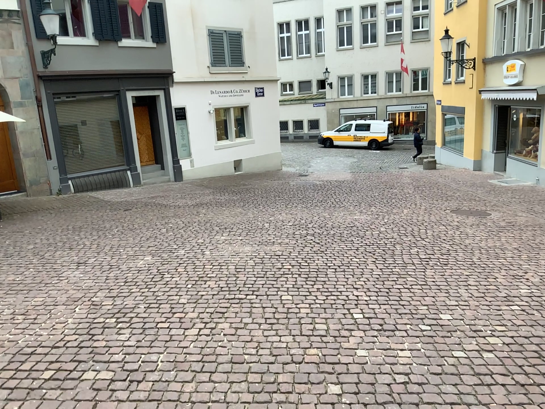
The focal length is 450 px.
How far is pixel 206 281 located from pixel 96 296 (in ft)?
3.64

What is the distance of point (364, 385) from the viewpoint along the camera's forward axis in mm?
2762

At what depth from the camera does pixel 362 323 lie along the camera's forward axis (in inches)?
145

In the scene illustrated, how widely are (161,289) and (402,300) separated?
2341mm

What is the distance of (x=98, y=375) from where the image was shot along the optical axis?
113 inches

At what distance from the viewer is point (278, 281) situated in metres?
4.85

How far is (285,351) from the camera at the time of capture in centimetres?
320

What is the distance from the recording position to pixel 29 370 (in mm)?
2898

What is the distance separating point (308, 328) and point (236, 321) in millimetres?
598

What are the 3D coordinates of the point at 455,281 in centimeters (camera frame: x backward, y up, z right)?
(-483, -81, 200)

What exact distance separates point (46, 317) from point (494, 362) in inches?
136

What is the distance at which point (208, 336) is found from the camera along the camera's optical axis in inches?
135

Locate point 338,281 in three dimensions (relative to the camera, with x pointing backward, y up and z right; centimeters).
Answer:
(-488, -82, 76)

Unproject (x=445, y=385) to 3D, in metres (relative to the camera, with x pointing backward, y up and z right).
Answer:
(-2.77, -1.10, 1.08)

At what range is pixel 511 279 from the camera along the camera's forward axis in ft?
15.9

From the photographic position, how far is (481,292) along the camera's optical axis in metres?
4.47
